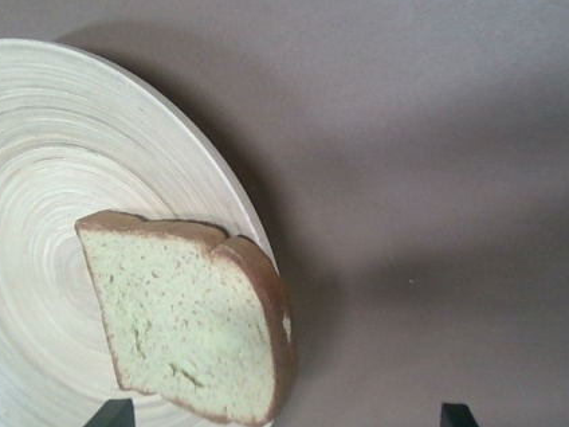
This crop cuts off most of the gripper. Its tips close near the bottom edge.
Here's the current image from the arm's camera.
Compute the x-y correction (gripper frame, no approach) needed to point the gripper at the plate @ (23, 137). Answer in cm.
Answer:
The sideways and vertical offset from the gripper's axis to the plate @ (23, 137) is 17.0 cm left and 9.6 cm up.
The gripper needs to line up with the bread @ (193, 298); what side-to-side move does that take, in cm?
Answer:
For the fingers to line up with the bread @ (193, 298), the hand should shift 5.8 cm left.
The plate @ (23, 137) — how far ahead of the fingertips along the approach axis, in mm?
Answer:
The plate @ (23, 137) lies ahead of the gripper tips, along the gripper axis, by 160 mm.
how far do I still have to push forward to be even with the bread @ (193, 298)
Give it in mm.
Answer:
Moving straight along its axis, the tool tip reaches the level of the bread @ (193, 298) after 112 mm.
